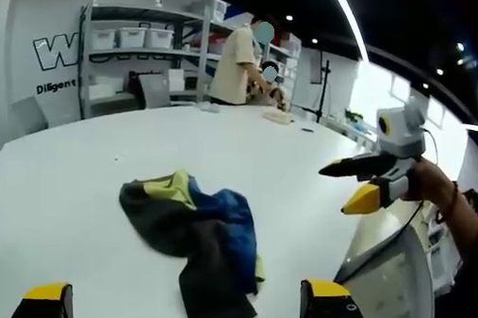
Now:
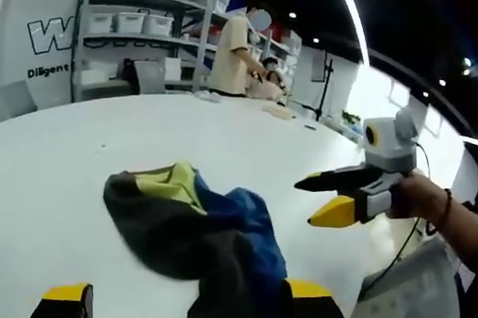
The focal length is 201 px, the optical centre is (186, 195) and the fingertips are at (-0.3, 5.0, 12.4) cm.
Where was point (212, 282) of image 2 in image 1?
[196, 257]
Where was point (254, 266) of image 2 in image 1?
[229, 246]
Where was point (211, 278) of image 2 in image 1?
[196, 254]
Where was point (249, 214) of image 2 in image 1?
[231, 209]
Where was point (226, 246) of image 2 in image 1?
[207, 231]
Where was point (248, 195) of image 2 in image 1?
[231, 194]
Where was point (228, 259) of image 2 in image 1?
[208, 241]
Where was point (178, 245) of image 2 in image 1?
[175, 232]
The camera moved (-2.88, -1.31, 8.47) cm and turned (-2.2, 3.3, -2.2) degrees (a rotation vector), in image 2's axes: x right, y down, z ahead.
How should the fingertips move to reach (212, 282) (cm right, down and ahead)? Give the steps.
Same point in image 1: (196, 257)
Lens distortion: too large to triangulate
Depth by eye ≈ 18.1 cm
Right of the camera ≈ 2.5 cm
Down from the camera ≈ 8.4 cm
Offset = (right, down, depth) - fingertips = (2.5, 8.4, 18.1) - (-0.3, 5.0, 12.4) = (2.8, 3.4, 5.7) cm
Would closing now pinch that exact spot? no
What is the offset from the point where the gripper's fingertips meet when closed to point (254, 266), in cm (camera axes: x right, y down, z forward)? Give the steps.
Same point in image 1: (229, 246)
Lens distortion: too large to triangulate
Depth by eye ≈ 20.0 cm
Right of the camera ≈ 7.3 cm
Down from the camera ≈ 7.7 cm
Offset = (right, down, depth) - fingertips = (7.3, 7.7, 20.0) - (-0.3, 5.0, 12.4) = (7.6, 2.7, 7.6) cm
Would closing now pinch that exact spot? no
